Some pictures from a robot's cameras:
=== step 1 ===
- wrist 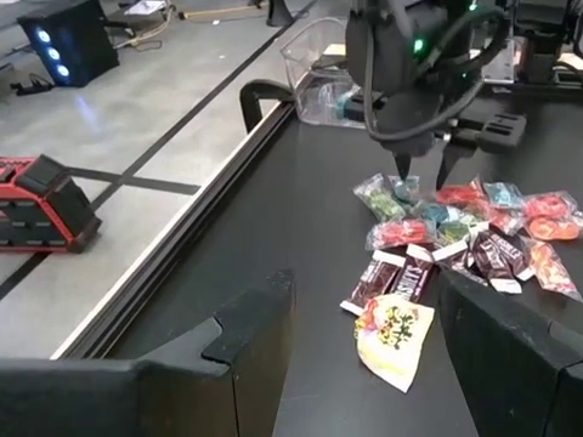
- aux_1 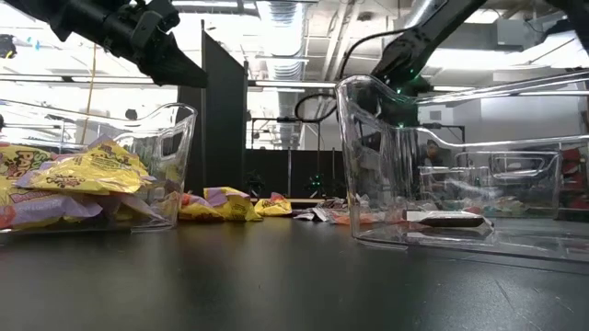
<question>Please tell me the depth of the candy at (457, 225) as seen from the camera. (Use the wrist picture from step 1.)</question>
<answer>about 15.1 inches</answer>
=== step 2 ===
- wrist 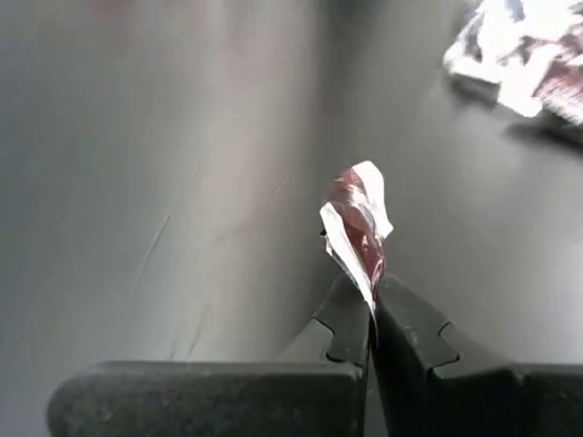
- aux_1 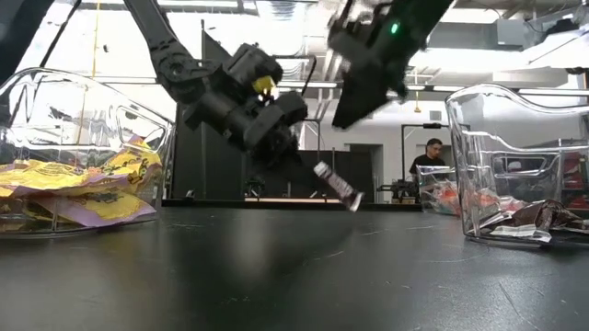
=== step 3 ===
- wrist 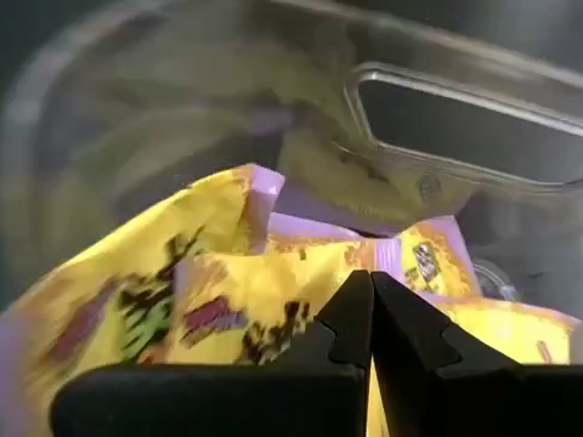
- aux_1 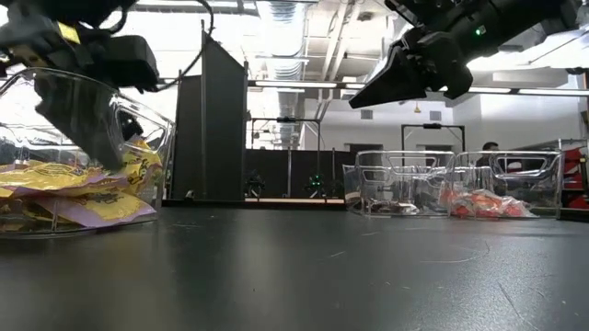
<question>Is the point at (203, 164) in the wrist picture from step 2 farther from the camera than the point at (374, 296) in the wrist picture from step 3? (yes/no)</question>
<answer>yes</answer>
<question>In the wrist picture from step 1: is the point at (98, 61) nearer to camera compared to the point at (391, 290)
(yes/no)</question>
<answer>no</answer>
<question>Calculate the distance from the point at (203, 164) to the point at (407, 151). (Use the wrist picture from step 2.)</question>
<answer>about 3.8 inches</answer>
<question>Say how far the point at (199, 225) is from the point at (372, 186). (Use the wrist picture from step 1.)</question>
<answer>about 8.1 inches</answer>
